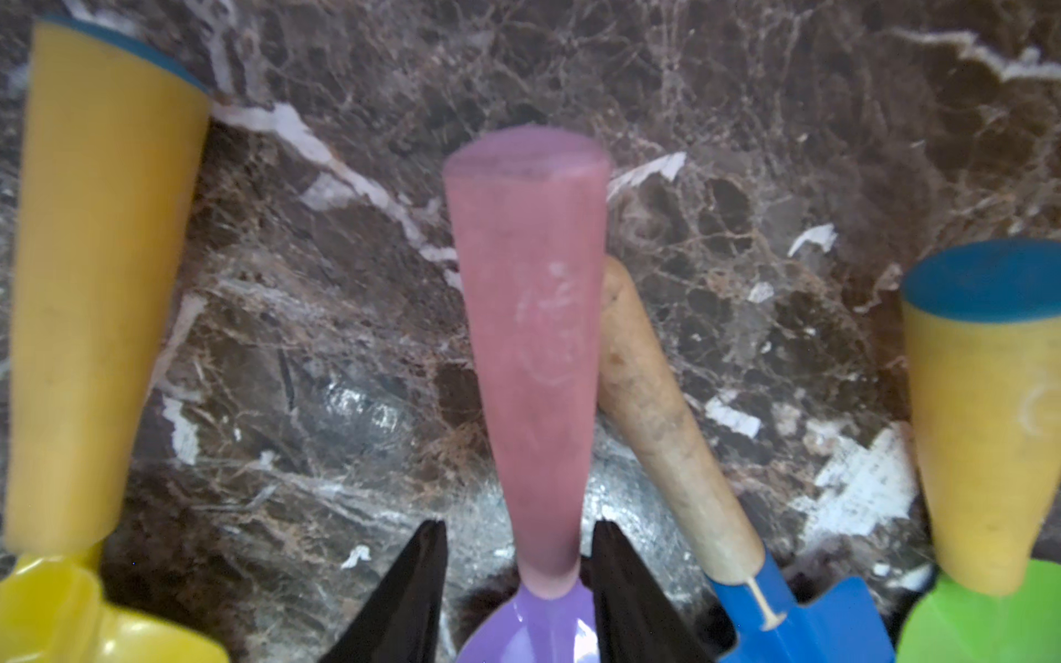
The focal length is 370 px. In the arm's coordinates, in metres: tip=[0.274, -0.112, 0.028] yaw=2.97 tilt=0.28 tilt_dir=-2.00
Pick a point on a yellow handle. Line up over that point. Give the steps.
Yellow handle: pixel (116, 116)
Where the gripper would land: (515, 497)
Gap right in the image ≈ -0.076 m
Gap up in the image ≈ 0.091 m
Image right, in the arm's axes = (cos(yaw), sin(yaw)) = (cos(2.97), sin(2.97)) = (-0.985, 0.171)
Image up, in the arm's axes = (-sin(yaw), cos(yaw)) = (-0.171, -0.985)
Move = gap right * image right + gap up * image up = -0.076 * (-0.985, 0.171) + 0.091 * (-0.171, -0.985) = (0.059, -0.103) m
New position = tip + move = (0.274, -0.112) + (0.059, -0.103) = (0.333, -0.215) m
Length of the move = sqrt(0.059^2 + (-0.103)^2) = 0.119 m
Lined up before the move (within 0.02 m)? 0.119 >= 0.02, so no
